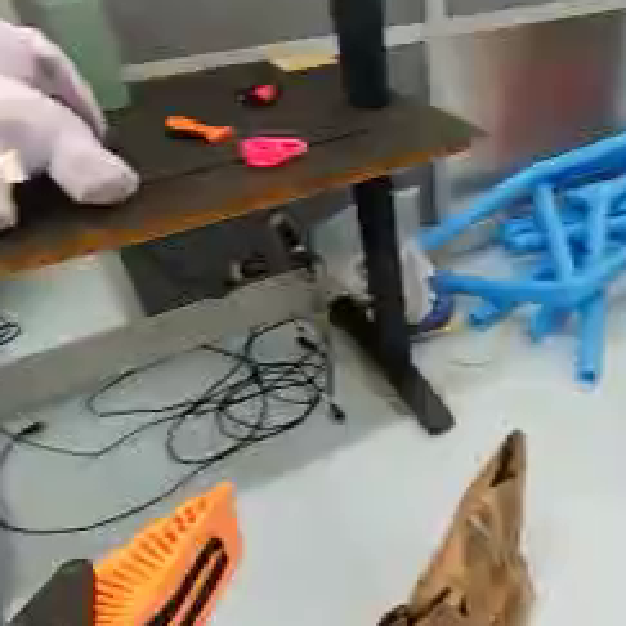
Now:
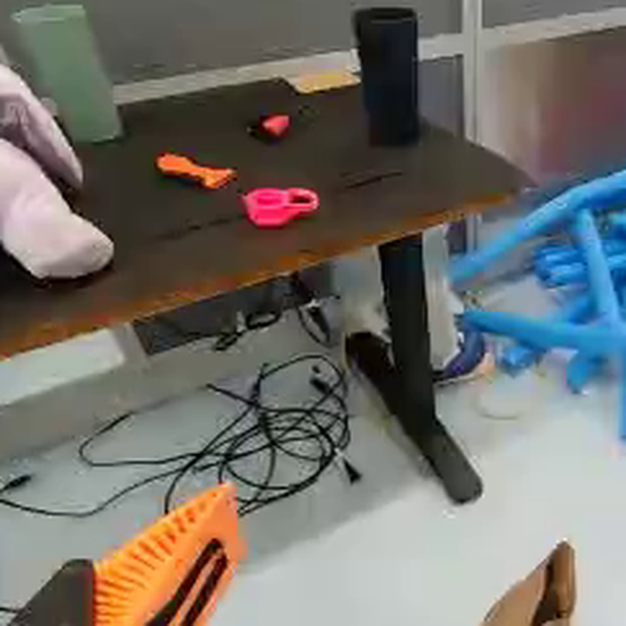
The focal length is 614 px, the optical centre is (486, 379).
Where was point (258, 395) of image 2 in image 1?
[250, 352]
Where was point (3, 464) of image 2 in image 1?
[19, 413]
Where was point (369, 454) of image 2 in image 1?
[352, 397]
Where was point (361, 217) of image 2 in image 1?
[343, 160]
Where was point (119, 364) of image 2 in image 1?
[123, 324]
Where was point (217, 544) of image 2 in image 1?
on the gripper
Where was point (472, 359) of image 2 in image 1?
[443, 316]
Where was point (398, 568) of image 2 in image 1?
[380, 487]
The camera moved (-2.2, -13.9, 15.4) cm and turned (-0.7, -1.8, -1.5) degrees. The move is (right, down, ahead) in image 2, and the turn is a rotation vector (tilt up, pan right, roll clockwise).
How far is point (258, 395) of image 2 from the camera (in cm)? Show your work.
Match in image 1: (250, 352)
Lens distortion: small
With the camera's turn undone = (250, 352) rotated by (0.7, 1.8, 1.5) degrees = (273, 339)
Disparity in y = 339 - 395 = -56 px
Pixels from centre = 339 - 379 = -40 px
Depth = (focal length * move down - pixels from centre * move ahead) / disparity = (614 * (-13.9) - (-40) * 15.4) / (-56) = (-8534.6 - (-616)) / (-56) = -7918.6 / (-56) = 141.4 cm
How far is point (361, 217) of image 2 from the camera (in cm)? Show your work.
Match in image 1: (343, 160)
Lens distortion: small
With the camera's turn undone = (343, 160) rotated by (0.7, 1.8, 1.5) degrees = (368, 150)
Disparity in y = 150 - 217 = -67 px
Pixels from centre = 150 - 379 = -229 px
Depth = (focal length * move down - pixels from centre * move ahead) / disparity = (614 * (-13.9) - (-229) * 15.4) / (-67) = (-8534.6 - (-3526.6)) / (-67) = -5008 / (-67) = 74.7 cm
